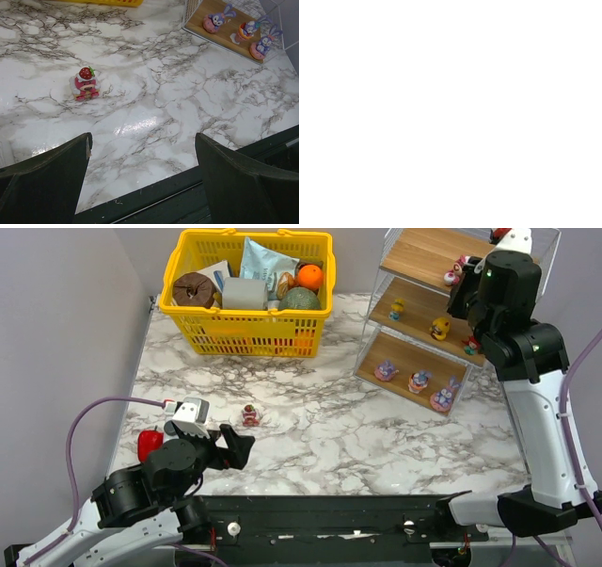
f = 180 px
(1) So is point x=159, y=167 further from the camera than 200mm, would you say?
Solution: yep
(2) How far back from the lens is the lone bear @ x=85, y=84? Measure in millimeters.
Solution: The camera is separated from the lone bear @ x=85, y=84 by 323mm.
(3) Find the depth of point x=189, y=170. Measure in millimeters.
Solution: Point x=189, y=170 lies at roughly 396mm from the camera.
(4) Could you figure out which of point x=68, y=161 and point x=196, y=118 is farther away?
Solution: Out of point x=68, y=161 and point x=196, y=118, the one further from the camera is point x=196, y=118.
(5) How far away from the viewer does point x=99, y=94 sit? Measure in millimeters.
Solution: Seen from the camera, point x=99, y=94 lies at a depth of 378mm.
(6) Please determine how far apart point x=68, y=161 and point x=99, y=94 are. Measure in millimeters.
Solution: From point x=68, y=161 to point x=99, y=94 it is 281mm.
